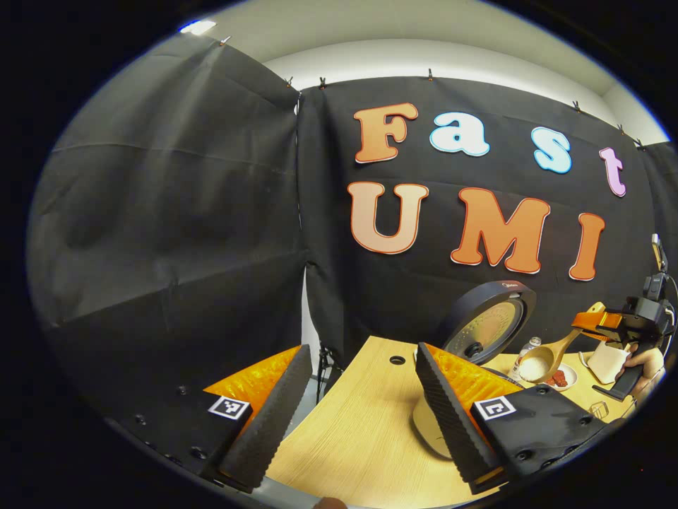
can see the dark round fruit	NO
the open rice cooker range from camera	35 cm
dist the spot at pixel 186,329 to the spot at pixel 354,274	74 cm
